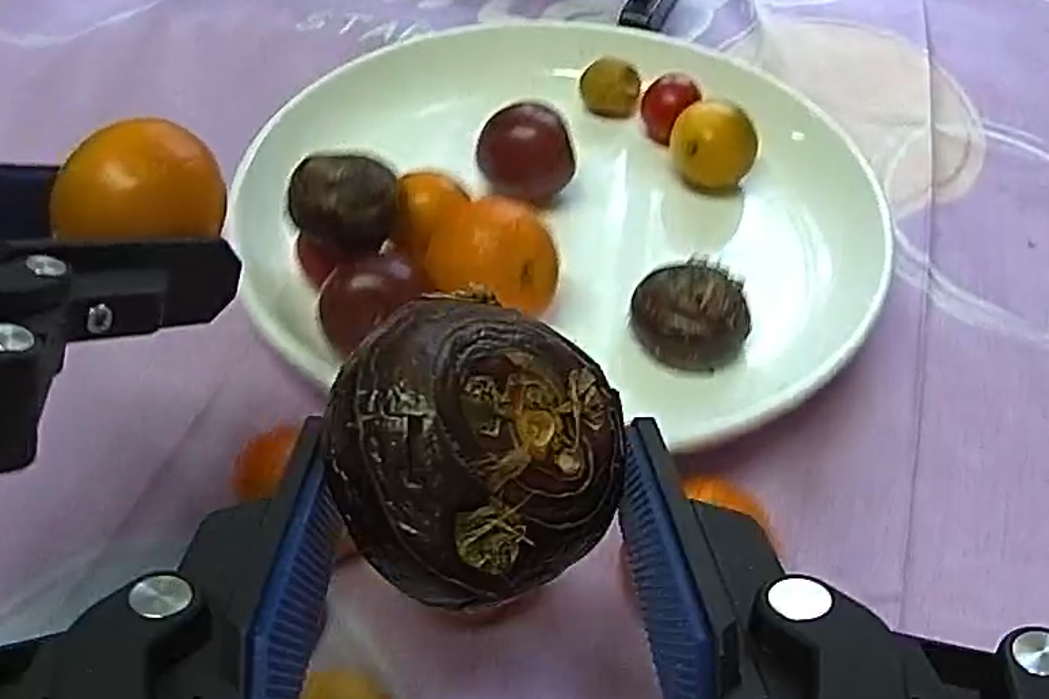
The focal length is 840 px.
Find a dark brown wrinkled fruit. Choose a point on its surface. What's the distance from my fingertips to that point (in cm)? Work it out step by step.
Where the fingertips would meet: pixel (490, 459), depth ≈ 12.9 cm
Dark brown wrinkled fruit: pixel (476, 449), depth ≈ 10.1 cm
Ahead = object depth - fingertip depth = 10.1 - 12.9 = -2.8 cm
Right of the fingertips ≈ -0.2 cm
Down from the fingertips ≈ -0.9 cm
Total distance = √(ahead² + right² + down²) = √((-2.8)² + (-0.2)² + (-0.9)²) = 2.9 cm
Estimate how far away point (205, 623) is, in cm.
7.2
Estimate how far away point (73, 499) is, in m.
0.248
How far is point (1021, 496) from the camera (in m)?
0.229
